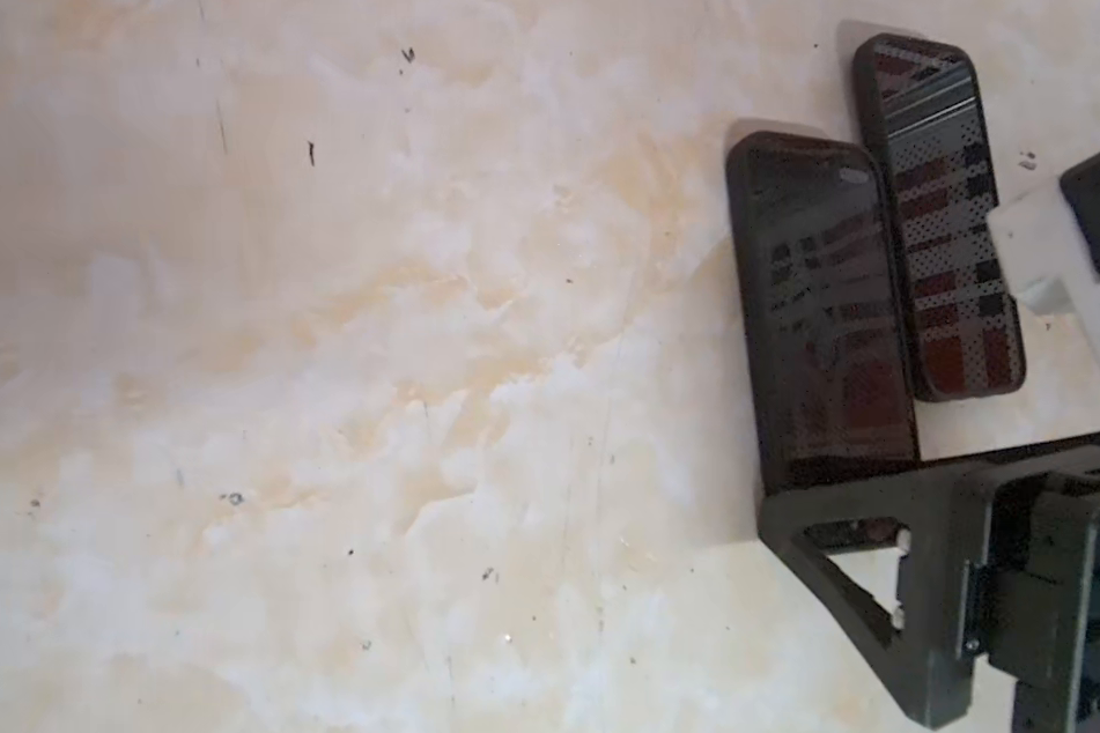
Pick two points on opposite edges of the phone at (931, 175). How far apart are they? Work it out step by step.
Actual size ≈ 14.8 cm
Endpoints: (906, 37), (973, 395)
Size in pixels = √((973 − 906)² + (395 − 37)²) = 364 px
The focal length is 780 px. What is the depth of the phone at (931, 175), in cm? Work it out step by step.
Distance from the camera = focal length × actual size / size in pixels = 780 × 14.8 / 364 = 31.7 cm
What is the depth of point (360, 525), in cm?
21.6
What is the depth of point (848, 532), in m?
0.27
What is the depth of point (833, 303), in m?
0.29
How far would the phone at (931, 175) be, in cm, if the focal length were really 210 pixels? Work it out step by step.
Distance from the camera = focal length × actual size / size in pixels = 210 × 14.8 / 364 = 8.5 cm
